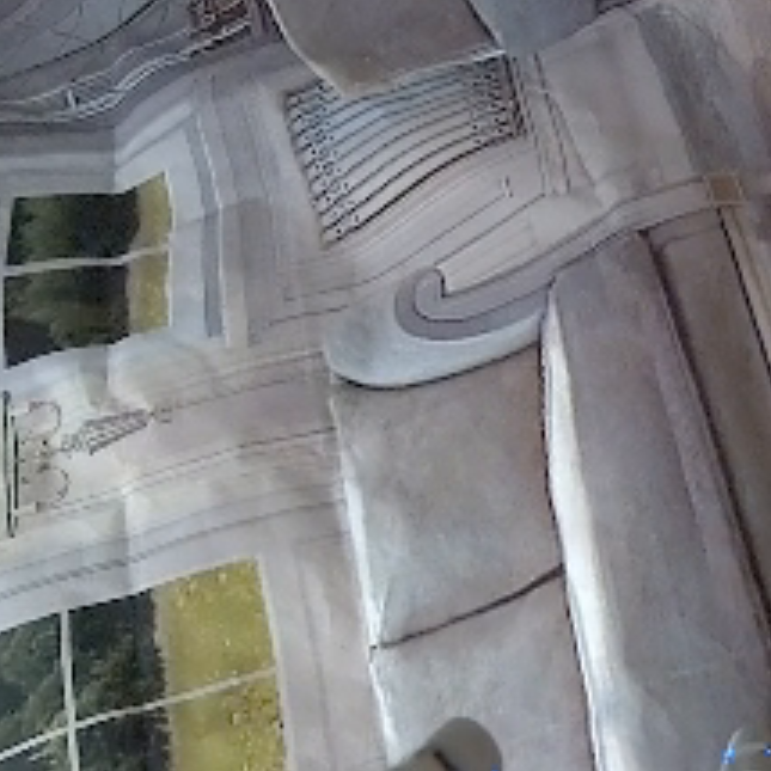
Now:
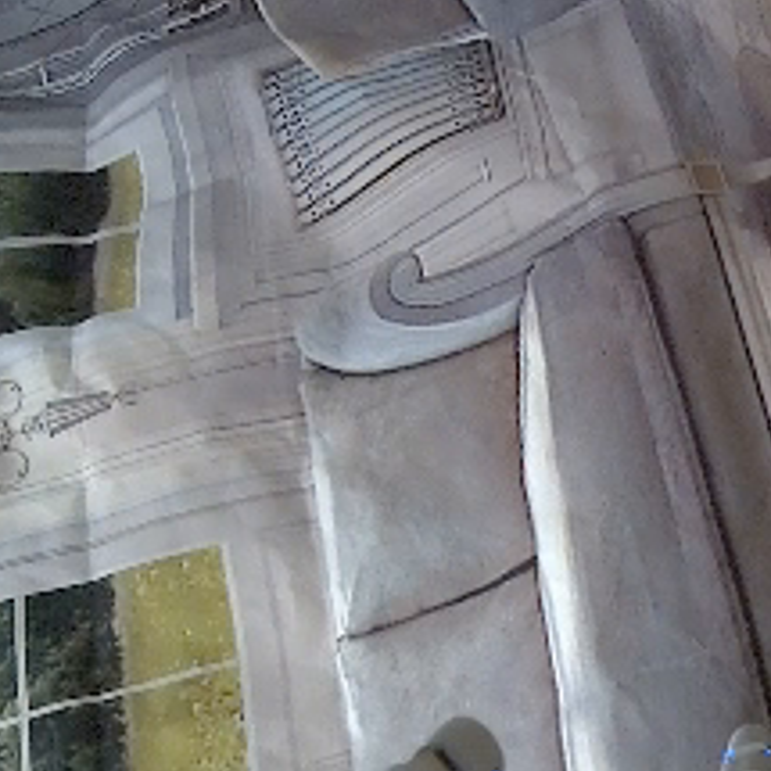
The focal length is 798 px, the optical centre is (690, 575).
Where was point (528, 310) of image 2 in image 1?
[551, 323]
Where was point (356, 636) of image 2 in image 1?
[389, 644]
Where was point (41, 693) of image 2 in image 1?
[87, 704]
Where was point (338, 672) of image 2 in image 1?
[372, 680]
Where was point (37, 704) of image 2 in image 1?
[84, 715]
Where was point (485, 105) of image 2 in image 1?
[504, 123]
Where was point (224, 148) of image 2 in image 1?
[249, 168]
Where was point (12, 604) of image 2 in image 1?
[57, 618]
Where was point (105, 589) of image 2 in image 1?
[145, 603]
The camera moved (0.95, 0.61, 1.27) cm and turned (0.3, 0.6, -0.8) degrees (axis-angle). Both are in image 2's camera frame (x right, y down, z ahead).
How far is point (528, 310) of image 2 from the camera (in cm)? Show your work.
In image 1: (551, 323)
Lens distortion: small, but non-square pixels can throw off triangulation
Depth by eye ≈ 54.7 cm
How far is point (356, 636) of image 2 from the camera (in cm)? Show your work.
In image 1: (389, 644)
Lens distortion: small
Without the rotation = (389, 644) rotated by (-0.3, -0.6, 0.8) degrees = (378, 644)
Shift in x = 378 - 356 = 22 px
Pixels from centre = 378 - 690 = -312 px
Depth = (focal length · move right - pixels from centre · move ahead) / shift = (798 · 0.95 - (-312) · 1.27) / 22 = (758.1 - (-396.24)) / 22 = 1154.34 / 22 = 52.5 cm
